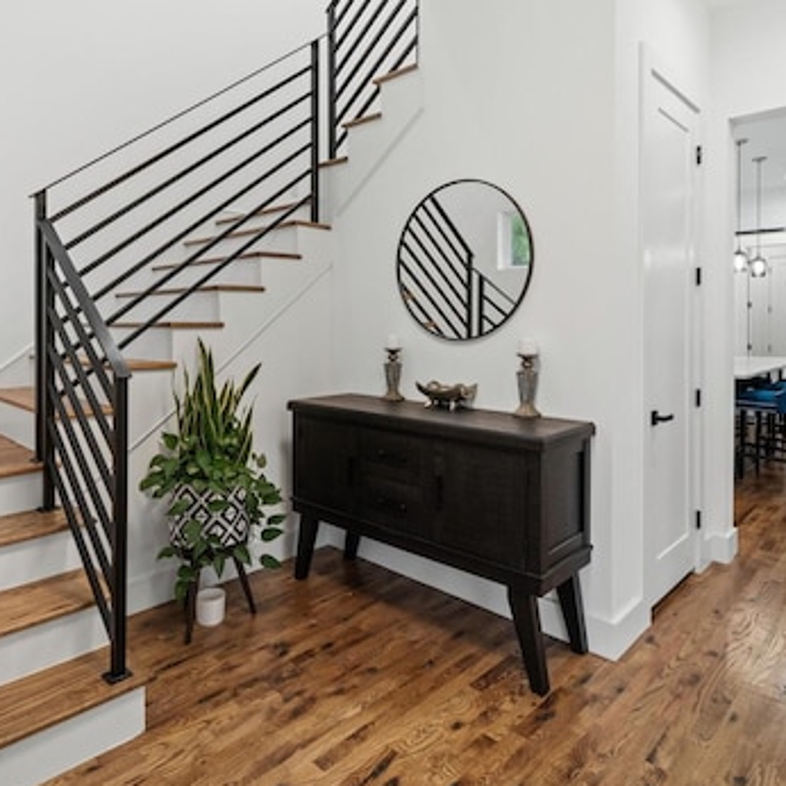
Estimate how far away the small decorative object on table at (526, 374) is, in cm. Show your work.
Opposite edges: (529, 341), (526, 416)
Actual size ≈ 31.2 cm
Size in pixels = √((529 − 526)² + (416 − 341)²) = 75 px
Focal length ≈ 630 px
Depth = focal length × actual size / size in pixels = 630 × 31.2 / 75 = 262.1 cm
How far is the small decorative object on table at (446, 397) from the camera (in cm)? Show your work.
Opposite edges: (415, 387), (477, 391)
Actual size ≈ 27.9 cm
Size in pixels = √((477 − 415)² + (391 − 387)²) = 62 px
Depth = focal length × actual size / size in pixels = 630 × 27.9 / 62 = 283.5 cm
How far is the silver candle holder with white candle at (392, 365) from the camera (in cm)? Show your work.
Opposite edges: (392, 336), (393, 401)
Actual size ≈ 32.1 cm
Size in pixels = √((393 − 392)² + (401 − 336)²) = 65 px
Depth = focal length × actual size / size in pixels = 630 × 32.1 / 65 = 311.1 cm
